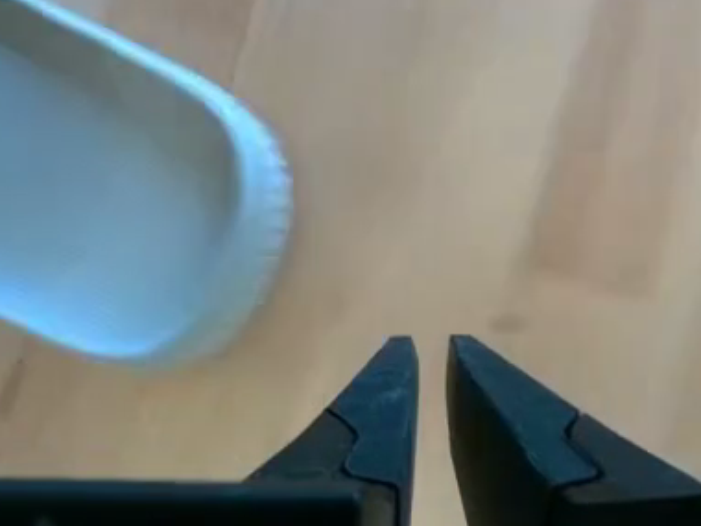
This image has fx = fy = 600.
Align with the light grey-white slide near 6,159: left or right?
Answer: left
Determine if the end effector, advanced 17 centimetres along its pointing direction, would still be short of the light grey-white slide near 6,159.
Answer: no
In the tool frame, what's the up-or-down component of the offset to the light grey-white slide near 6,159 from the tool axis (centimetres)? No need to be exact. Say it as you would aloud.
Answer: two centimetres up
